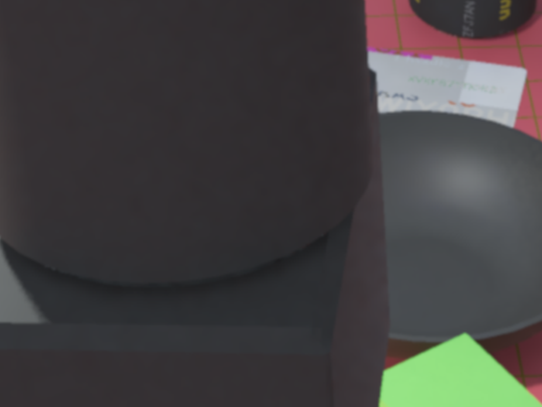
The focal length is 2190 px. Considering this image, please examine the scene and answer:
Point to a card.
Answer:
(446,85)

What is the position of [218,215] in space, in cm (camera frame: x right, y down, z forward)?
(-0.8, 0.2, 33.4)

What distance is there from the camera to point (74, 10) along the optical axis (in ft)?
1.031

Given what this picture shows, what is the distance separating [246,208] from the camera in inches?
13.17

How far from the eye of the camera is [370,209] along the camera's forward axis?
390mm

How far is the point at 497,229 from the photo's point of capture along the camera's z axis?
1012 mm

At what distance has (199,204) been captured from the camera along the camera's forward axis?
0.332 m

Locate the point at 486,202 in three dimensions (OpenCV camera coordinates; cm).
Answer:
(10.0, 0.0, 101.9)

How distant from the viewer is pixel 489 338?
0.906 metres

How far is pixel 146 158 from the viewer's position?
32.7cm

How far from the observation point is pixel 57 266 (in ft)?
1.128
